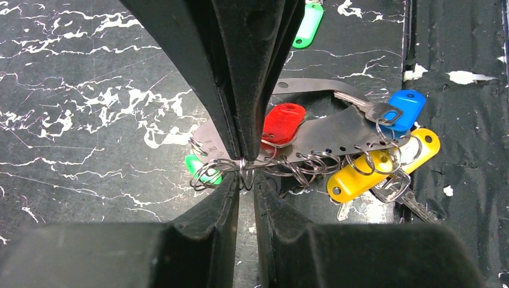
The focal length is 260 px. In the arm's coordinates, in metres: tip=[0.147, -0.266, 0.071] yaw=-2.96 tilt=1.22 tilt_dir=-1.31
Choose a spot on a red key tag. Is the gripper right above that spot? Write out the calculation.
Red key tag: pixel (285, 117)
Where the gripper would land: (245, 177)
Error right in the picture ≈ 0.024 m
Error up in the picture ≈ 0.039 m
Picture right, in the arm's axes = (cos(yaw), sin(yaw)) = (cos(-2.96), sin(-2.96)) = (-0.984, -0.181)
Picture up, in the arm's axes = (-sin(yaw), cos(yaw)) = (0.181, -0.984)
Move = error right × picture right + error up × picture up = 0.024 × (-0.984, -0.181) + 0.039 × (0.181, -0.984) = (-0.017, -0.043) m
New position = tip + move = (0.147, -0.266) + (-0.017, -0.043) = (0.130, -0.309) m
Distance to move = √((-0.017)² + (-0.043)²) = 0.046 m
Lined up (within 0.02 m)? 0.046 ≥ 0.02, so no
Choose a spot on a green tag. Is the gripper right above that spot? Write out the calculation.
Green tag: pixel (313, 12)
Where the gripper would land: (245, 177)
Error right in the picture ≈ 0.052 m
Error up in the picture ≈ 0.164 m
Picture right, in the arm's axes = (cos(yaw), sin(yaw)) = (cos(-2.96), sin(-2.96)) = (-0.984, -0.181)
Picture up, in the arm's axes = (-sin(yaw), cos(yaw)) = (0.181, -0.984)
Move = error right × picture right + error up × picture up = 0.052 × (-0.984, -0.181) + 0.164 × (0.181, -0.984) = (-0.021, -0.171) m
New position = tip + move = (0.147, -0.266) + (-0.021, -0.171) = (0.126, -0.437) m
Distance to move = √((-0.021)² + (-0.171)²) = 0.172 m
Lined up (within 0.02 m)? 0.172 ≥ 0.02, so no
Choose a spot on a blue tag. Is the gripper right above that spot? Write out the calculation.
Blue tag: pixel (407, 99)
Where the gripper would land: (245, 177)
Error right in the picture ≈ 0.104 m
Error up in the picture ≈ 0.055 m
Picture right, in the arm's axes = (cos(yaw), sin(yaw)) = (cos(-2.96), sin(-2.96)) = (-0.984, -0.181)
Picture up, in the arm's axes = (-sin(yaw), cos(yaw)) = (0.181, -0.984)
Move = error right × picture right + error up × picture up = 0.104 × (-0.984, -0.181) + 0.055 × (0.181, -0.984) = (-0.092, -0.073) m
New position = tip + move = (0.147, -0.266) + (-0.092, -0.073) = (0.055, -0.339) m
Distance to move = √((-0.092)² + (-0.073)²) = 0.117 m
Lined up (within 0.02 m)? 0.117 ≥ 0.02, so no
